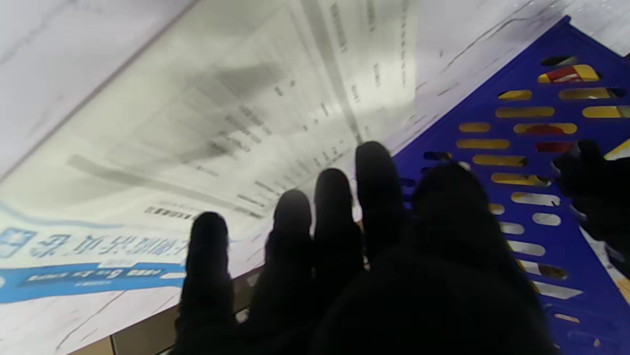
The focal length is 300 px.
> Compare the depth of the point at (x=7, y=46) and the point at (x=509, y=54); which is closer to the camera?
It looks like the point at (x=7, y=46) is nearer.
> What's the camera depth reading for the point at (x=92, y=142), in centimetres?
Close to 11.4 cm.
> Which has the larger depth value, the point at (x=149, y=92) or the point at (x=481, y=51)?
The point at (x=481, y=51) sits farther back.
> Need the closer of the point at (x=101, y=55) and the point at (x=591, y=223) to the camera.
The point at (x=101, y=55) sits closer.
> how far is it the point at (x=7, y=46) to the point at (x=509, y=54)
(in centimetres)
My estimate is 39.9 cm.
